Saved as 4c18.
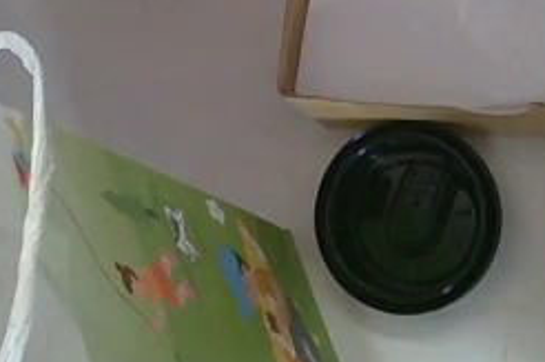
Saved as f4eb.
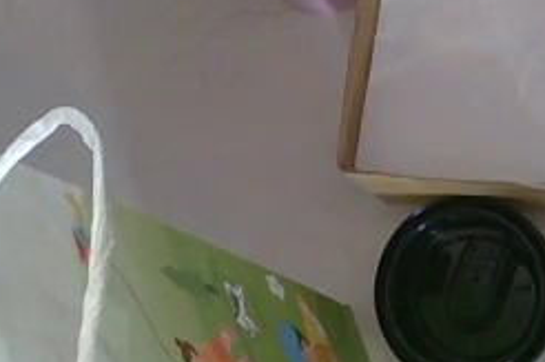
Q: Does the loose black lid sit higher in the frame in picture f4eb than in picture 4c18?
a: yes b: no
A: b: no
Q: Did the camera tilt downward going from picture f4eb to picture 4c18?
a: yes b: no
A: a: yes
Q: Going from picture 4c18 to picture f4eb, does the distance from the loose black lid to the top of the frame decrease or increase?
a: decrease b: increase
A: b: increase
